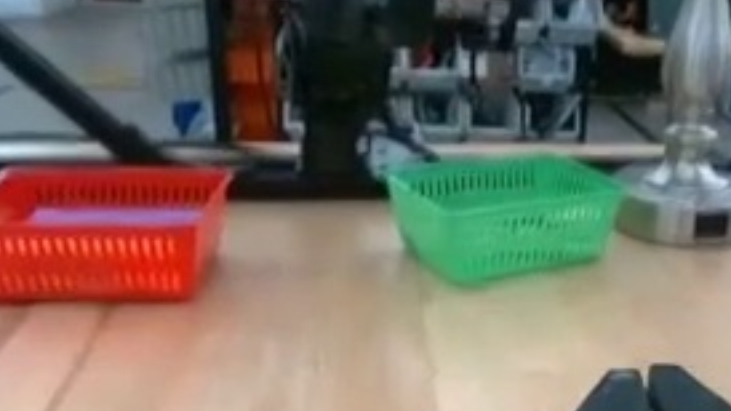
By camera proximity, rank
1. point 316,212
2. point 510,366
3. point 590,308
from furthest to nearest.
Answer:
point 316,212 > point 590,308 > point 510,366

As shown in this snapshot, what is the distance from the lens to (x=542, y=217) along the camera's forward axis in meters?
0.586

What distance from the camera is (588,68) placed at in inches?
90.91

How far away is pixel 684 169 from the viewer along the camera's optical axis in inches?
26.35

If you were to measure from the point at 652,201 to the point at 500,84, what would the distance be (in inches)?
67.84

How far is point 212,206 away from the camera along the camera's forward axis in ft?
1.965

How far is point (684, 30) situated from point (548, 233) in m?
0.200

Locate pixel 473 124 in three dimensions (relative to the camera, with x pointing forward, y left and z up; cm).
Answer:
(238.8, -30.6, 22.4)

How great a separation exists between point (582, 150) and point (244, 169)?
340mm

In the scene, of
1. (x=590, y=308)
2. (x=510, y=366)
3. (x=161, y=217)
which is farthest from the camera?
(x=161, y=217)

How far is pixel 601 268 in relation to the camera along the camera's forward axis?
0.605 m

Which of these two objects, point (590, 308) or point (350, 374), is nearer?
point (350, 374)

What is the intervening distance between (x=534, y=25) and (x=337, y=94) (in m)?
1.589

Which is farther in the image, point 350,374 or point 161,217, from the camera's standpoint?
point 161,217

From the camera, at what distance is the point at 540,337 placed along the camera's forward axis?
51.0 cm

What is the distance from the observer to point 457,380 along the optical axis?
1.533 ft

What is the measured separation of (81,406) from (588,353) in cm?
27.0

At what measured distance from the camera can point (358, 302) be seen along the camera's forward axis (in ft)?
1.854

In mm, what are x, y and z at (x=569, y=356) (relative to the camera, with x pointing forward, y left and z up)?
(487, -119, -88)

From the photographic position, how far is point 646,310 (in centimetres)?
54.0

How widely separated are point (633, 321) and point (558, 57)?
183.3cm

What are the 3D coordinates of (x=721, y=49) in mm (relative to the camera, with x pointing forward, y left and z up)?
(630, -273, 122)

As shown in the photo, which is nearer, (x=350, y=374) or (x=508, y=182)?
(x=350, y=374)
